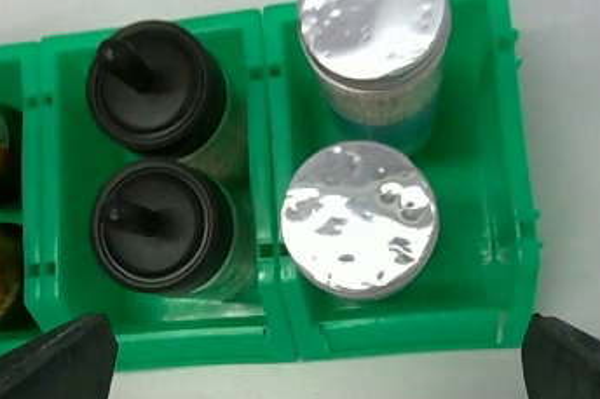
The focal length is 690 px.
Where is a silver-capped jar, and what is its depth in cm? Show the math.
Location: (375, 9)
Edge pixels: (300, 28), (443, 53)
Size in the image = sqrt((443 - 300)^2 + (53 - 28)^2) = 145 px
True size: about 5.5 cm
Distance from the camera = focal length * true size / size in the image = 690 * 5.5 / 145 = 26.2 cm
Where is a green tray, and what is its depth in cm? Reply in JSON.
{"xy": [477, 168], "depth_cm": 39.4}
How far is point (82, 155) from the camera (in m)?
0.38
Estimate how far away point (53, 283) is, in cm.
34.4
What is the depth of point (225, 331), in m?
0.36
